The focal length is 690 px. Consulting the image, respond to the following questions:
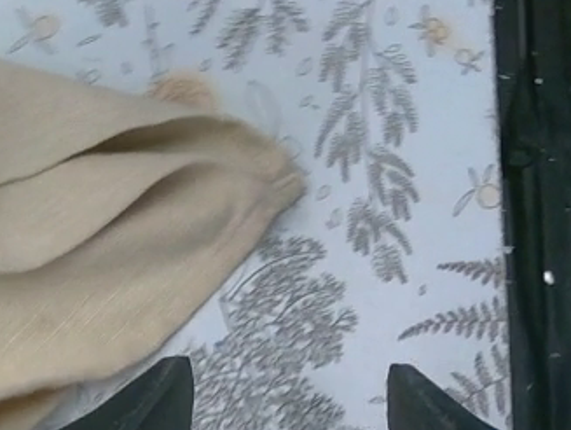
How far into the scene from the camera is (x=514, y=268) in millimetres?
234

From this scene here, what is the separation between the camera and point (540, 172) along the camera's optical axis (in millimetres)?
242

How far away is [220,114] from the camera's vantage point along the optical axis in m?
0.255

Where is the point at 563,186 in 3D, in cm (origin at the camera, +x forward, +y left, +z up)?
(24.0, -9.7, 1.0)

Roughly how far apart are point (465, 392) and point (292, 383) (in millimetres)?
59

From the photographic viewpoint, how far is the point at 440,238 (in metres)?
0.239

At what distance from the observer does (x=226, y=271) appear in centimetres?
24.2

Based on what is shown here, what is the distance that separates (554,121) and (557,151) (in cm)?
1.1

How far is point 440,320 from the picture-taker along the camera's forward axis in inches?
9.13

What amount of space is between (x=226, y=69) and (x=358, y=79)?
4.9cm

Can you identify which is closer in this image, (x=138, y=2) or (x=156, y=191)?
(x=156, y=191)

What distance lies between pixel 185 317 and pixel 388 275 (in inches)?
2.85

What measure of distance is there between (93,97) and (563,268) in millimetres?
173

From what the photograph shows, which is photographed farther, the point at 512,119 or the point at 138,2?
the point at 138,2

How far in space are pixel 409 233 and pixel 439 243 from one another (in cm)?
1.1

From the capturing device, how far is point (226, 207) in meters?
0.246

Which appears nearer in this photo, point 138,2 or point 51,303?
point 51,303

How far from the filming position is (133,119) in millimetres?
235

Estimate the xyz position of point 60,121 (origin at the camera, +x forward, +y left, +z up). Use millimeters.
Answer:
(244, 78, 32)

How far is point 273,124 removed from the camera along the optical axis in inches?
10.00

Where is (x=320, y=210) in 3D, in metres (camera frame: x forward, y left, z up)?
(0.245, -0.012, 0.001)
